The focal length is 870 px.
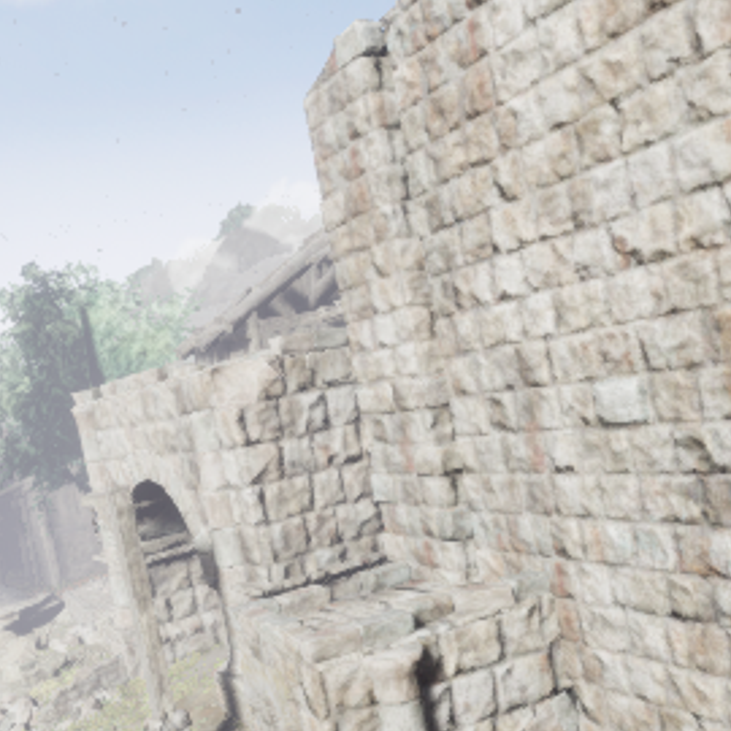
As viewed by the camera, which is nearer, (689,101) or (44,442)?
(689,101)

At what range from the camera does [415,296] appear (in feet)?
31.3

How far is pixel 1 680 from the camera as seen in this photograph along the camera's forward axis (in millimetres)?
21531

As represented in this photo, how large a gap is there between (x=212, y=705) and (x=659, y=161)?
1162 cm

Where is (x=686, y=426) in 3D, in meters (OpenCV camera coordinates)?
(2.46, 0.56, 7.20)

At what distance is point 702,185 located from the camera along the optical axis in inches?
274

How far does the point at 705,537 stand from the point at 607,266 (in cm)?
232

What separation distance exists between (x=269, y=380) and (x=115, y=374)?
23.2 meters

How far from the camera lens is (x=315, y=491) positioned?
45.3 ft

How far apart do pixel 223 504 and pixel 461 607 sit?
619 cm

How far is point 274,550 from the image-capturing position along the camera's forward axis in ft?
43.4

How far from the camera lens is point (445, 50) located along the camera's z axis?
8.99 meters

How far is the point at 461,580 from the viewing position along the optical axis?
371 inches

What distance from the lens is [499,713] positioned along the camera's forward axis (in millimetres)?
8180

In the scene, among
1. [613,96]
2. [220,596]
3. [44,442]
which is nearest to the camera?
[613,96]

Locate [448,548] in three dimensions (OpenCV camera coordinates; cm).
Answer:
(88, 205, 947)

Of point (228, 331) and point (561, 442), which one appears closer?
point (561, 442)

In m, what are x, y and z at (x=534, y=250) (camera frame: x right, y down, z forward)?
(1.44, -0.92, 8.33)

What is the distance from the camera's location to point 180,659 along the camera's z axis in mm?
17596

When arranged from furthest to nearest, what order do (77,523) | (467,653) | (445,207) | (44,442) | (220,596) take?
(77,523) > (44,442) > (220,596) > (445,207) > (467,653)

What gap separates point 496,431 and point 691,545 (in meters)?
2.34

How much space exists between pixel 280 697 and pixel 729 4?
21.4 ft

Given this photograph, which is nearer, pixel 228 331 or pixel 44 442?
pixel 228 331
